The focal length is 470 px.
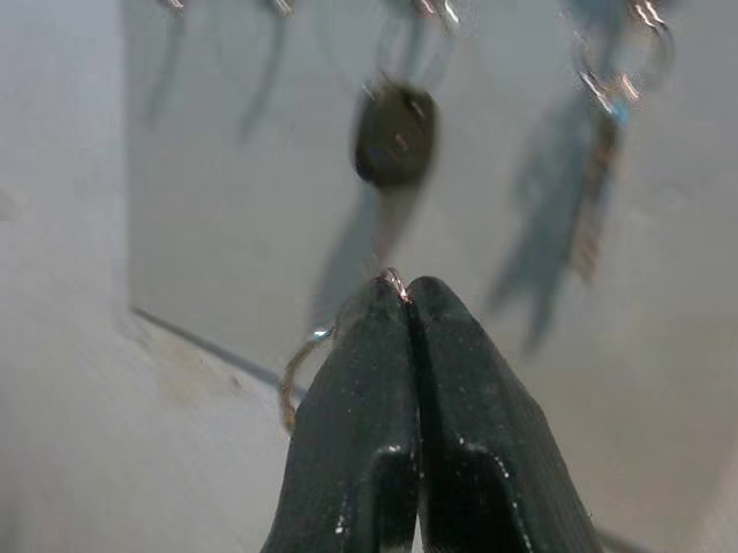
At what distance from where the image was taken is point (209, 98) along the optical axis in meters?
0.204

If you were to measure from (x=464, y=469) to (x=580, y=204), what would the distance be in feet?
0.324

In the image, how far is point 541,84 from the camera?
0.429 feet

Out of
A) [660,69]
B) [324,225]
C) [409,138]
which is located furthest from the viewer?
[324,225]

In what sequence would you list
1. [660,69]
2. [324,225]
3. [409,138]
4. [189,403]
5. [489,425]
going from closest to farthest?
1. [489,425]
2. [660,69]
3. [409,138]
4. [324,225]
5. [189,403]

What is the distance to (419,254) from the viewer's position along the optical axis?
164 millimetres

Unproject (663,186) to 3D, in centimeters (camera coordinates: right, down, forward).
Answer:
(7.8, -2.2, 12.2)

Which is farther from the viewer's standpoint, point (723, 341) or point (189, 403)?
point (189, 403)

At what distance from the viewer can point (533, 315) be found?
5.83 inches

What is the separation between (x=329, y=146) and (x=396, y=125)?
33mm

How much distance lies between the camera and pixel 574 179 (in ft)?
0.433

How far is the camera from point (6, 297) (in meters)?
0.388

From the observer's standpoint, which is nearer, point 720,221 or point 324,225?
point 720,221

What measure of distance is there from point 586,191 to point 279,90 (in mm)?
120

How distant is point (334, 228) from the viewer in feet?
0.599

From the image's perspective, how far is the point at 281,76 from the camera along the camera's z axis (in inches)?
7.11

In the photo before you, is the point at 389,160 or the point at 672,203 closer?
the point at 672,203

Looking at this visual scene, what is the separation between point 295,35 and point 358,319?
0.445ft

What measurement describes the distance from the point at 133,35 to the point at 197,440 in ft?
0.741

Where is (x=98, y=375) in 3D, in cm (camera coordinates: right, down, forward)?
(-19.3, 7.5, 33.3)

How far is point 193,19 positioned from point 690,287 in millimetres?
211

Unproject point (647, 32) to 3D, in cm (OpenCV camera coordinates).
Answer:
(7.0, -5.9, 11.5)

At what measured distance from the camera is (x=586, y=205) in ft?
0.433
